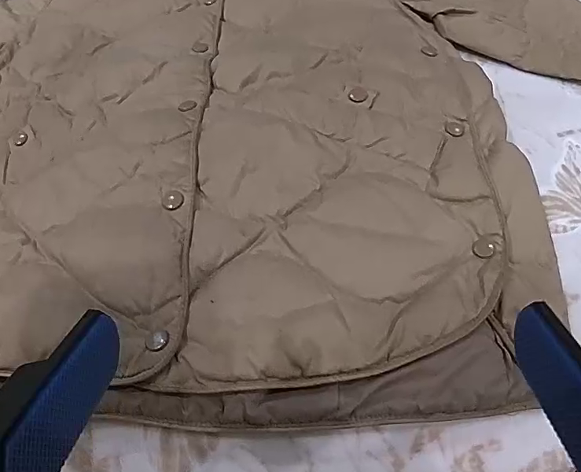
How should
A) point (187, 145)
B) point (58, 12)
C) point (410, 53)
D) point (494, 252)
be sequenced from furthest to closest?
point (58, 12), point (410, 53), point (187, 145), point (494, 252)

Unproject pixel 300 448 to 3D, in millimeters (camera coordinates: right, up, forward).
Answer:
(4, -115, 243)

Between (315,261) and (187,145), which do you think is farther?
(187,145)

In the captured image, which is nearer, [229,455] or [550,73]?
[229,455]

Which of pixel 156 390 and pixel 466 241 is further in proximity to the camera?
pixel 466 241

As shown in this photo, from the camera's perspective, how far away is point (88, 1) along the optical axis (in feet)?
1.45

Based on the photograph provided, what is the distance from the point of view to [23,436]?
0.07 metres

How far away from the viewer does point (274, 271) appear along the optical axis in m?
0.26

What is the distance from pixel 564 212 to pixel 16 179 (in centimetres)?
40.2

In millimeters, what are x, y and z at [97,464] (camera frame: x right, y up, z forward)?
(-111, -135, 243)

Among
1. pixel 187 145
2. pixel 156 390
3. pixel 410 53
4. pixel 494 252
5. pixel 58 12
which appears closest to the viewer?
pixel 156 390

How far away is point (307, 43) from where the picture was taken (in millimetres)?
377

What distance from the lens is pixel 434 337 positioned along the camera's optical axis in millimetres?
240

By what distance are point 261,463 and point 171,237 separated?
135 millimetres

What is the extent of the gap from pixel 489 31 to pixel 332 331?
32.7 centimetres

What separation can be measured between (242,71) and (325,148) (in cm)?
10.3

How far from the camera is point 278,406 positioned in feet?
0.77

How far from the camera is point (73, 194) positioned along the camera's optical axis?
0.29 metres

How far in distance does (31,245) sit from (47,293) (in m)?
0.04

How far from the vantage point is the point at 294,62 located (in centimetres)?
36.0

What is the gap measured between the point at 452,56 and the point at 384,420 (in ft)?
0.99

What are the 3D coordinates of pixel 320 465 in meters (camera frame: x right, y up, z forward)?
(0.015, -0.125, 0.241)

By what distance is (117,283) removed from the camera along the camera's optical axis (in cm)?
25.5
